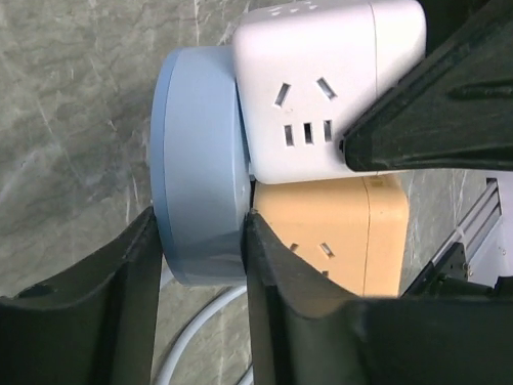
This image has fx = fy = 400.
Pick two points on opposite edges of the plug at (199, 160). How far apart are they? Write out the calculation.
Real size ≈ 8.4 cm
Edges: (196, 47), (204, 285)
Apparent size = √((204 − 196)² + (285 − 47)²) = 238 px
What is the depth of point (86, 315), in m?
0.064
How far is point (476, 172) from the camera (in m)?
0.638
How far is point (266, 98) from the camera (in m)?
0.126
